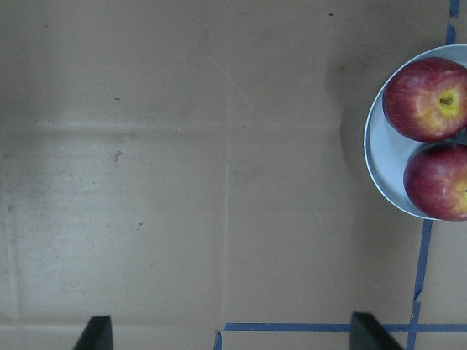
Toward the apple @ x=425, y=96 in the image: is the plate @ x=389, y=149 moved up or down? up
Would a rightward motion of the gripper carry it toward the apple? yes
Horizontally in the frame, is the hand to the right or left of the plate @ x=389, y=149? left
